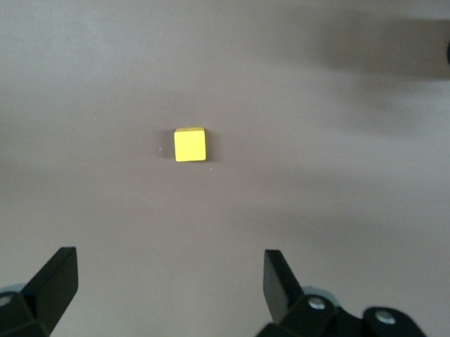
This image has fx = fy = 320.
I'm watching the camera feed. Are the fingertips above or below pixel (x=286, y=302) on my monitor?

Above.

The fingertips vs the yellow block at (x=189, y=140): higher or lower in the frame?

Lower.

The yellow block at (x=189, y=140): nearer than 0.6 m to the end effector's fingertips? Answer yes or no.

Yes.

